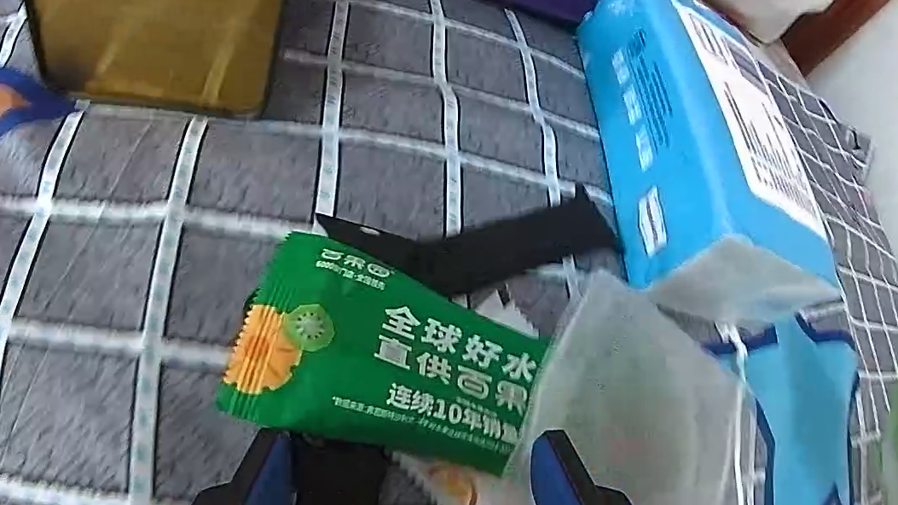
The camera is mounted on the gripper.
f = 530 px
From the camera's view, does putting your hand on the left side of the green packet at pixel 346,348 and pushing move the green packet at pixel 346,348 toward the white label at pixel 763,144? yes
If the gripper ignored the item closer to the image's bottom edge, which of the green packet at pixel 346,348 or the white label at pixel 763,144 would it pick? the white label
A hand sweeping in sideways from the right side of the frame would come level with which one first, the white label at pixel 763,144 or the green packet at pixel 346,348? the white label
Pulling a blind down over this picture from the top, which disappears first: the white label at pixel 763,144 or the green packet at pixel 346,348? the white label
